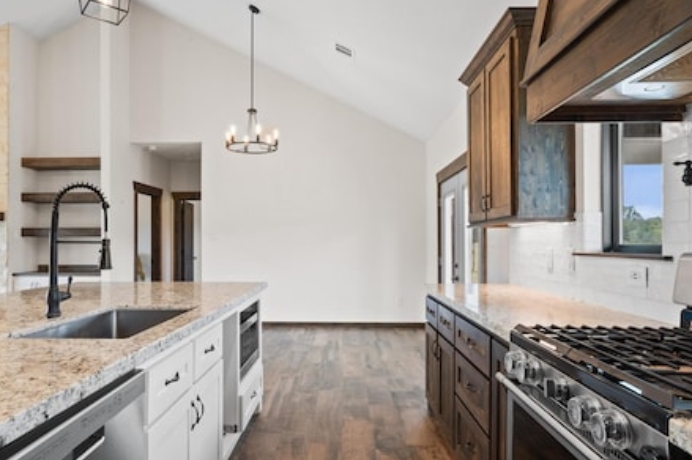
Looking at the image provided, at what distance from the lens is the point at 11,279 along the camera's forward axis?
5.60 meters

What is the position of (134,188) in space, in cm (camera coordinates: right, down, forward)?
(-300, -59, 676)

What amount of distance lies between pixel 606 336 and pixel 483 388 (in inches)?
30.2

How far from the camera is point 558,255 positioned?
2.77 m

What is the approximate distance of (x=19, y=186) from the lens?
589 cm

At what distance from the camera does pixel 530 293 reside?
2.88 m

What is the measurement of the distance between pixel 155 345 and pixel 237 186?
221 inches

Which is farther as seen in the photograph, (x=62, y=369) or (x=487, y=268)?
(x=487, y=268)

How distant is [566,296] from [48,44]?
708 centimetres

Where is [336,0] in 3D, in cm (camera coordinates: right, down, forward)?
(-8, -178, 378)

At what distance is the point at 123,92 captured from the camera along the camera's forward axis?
21.6 feet

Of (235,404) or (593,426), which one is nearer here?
(593,426)

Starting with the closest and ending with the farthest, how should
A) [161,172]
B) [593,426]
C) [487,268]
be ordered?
[593,426], [487,268], [161,172]

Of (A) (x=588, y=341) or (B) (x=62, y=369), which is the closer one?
(B) (x=62, y=369)

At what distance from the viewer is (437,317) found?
303 cm

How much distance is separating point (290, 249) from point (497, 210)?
450 centimetres

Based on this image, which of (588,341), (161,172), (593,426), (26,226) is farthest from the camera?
(161,172)

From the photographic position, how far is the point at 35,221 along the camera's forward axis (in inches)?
242

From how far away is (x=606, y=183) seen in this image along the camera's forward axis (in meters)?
2.42

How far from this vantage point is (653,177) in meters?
2.22

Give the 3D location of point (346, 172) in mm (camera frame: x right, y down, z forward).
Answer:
(-6, -815, 6880)

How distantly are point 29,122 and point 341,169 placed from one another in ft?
13.6

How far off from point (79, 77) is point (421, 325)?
581cm
